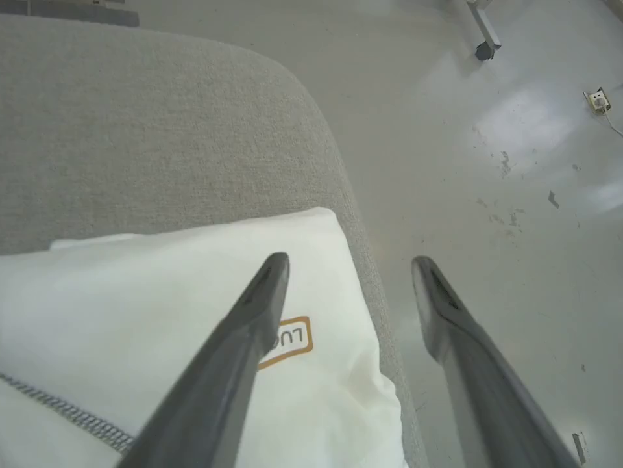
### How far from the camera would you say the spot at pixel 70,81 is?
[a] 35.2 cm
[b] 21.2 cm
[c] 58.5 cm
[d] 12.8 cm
b

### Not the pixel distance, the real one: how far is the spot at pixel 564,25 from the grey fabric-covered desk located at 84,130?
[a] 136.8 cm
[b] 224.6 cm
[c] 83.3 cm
b

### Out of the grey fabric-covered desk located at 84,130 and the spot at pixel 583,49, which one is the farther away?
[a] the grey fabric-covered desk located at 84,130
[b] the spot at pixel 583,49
b

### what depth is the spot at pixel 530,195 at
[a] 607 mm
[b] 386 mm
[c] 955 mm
c

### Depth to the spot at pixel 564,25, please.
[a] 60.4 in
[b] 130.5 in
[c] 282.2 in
a

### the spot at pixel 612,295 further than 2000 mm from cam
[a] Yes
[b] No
b

